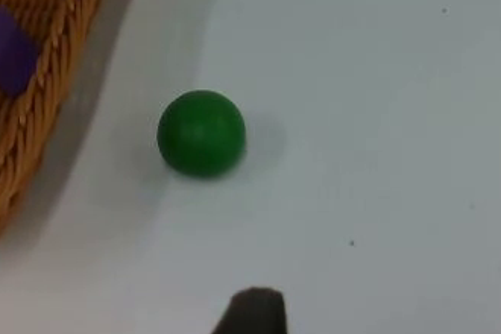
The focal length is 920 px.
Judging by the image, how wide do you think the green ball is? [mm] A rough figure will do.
roughly 43 mm
